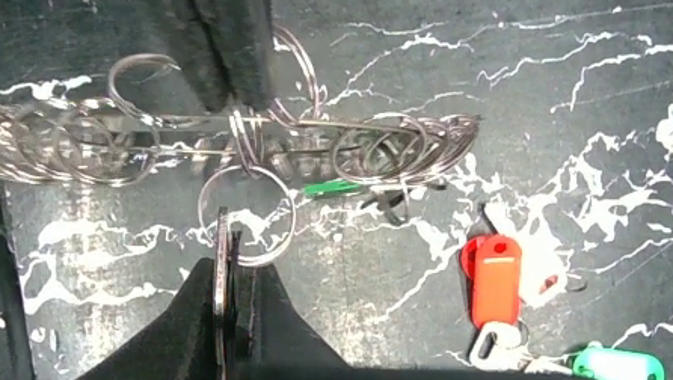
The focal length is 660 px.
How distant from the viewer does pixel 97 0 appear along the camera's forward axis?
0.940 feet

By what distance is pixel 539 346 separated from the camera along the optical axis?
12.62 inches

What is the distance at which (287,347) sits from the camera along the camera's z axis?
89mm

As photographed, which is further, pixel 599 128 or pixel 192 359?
pixel 599 128

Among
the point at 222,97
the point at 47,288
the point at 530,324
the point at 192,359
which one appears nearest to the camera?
the point at 192,359

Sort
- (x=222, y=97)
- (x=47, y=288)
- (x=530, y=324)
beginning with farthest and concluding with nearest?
(x=530, y=324) → (x=47, y=288) → (x=222, y=97)

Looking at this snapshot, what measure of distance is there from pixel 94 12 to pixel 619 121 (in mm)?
253

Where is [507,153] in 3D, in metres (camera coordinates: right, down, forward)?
(0.080, -0.017, 0.319)

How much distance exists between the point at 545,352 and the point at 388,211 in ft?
0.334

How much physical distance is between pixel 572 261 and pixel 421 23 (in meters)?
0.134

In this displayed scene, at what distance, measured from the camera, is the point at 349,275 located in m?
0.305

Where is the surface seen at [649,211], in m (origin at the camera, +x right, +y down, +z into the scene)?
(0.150, 0.011, 0.332)

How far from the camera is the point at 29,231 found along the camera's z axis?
0.917ft

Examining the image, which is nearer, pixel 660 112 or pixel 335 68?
pixel 335 68

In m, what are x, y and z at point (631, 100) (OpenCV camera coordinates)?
(0.141, -0.043, 0.331)

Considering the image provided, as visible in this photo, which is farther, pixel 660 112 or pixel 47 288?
pixel 660 112

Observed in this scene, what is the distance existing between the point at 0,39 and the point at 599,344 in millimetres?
313

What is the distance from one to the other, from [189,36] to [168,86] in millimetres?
202

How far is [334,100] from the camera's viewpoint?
30.5cm

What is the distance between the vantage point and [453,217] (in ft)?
1.031

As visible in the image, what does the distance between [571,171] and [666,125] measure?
53 millimetres

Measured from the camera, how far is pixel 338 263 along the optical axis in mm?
304

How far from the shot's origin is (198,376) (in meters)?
0.078
